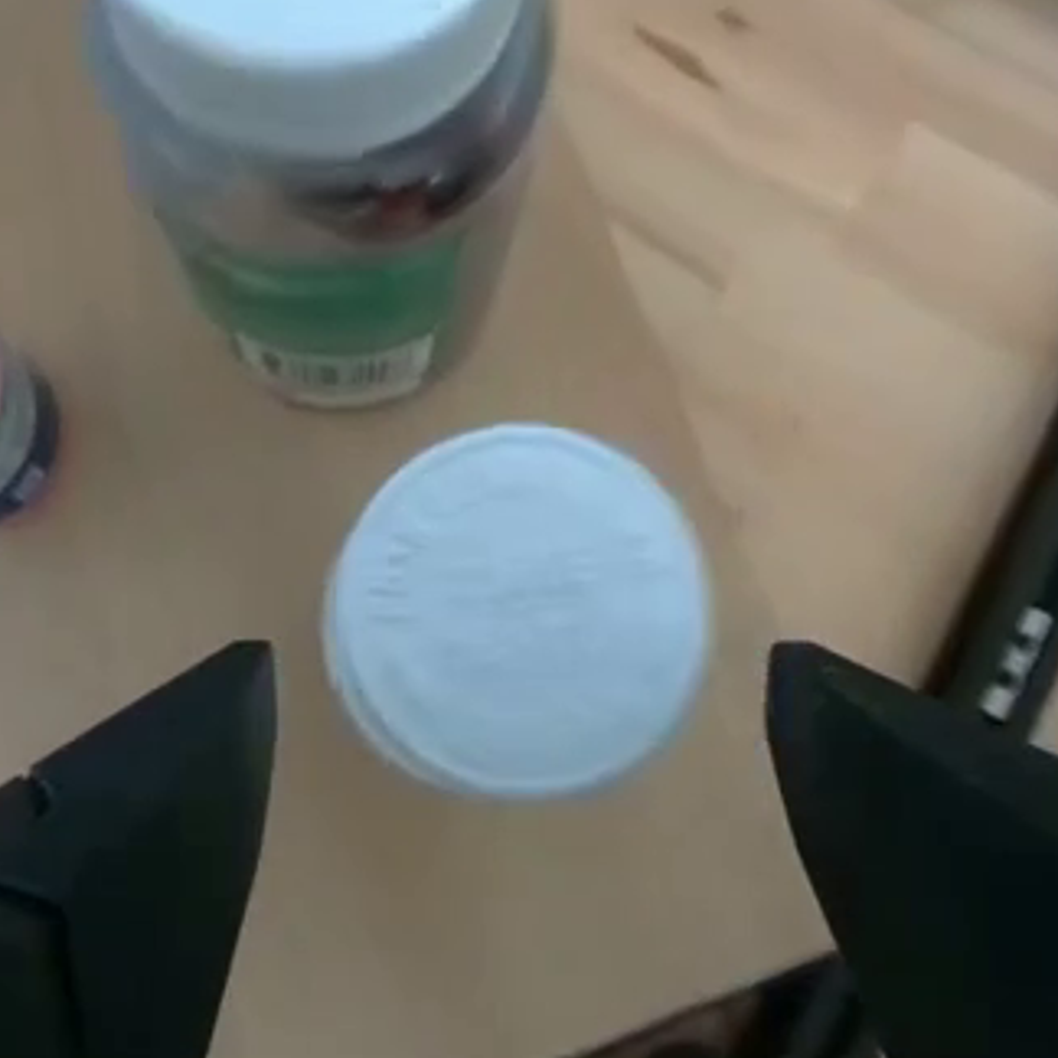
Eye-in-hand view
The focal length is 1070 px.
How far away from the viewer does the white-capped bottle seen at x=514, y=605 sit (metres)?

Approx. 0.116 m.

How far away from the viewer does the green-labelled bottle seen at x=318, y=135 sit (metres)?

Approx. 0.118 m.

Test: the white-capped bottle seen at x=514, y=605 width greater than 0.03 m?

Yes.

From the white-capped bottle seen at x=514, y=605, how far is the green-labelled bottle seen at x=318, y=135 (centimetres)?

Approx. 5.6 cm.

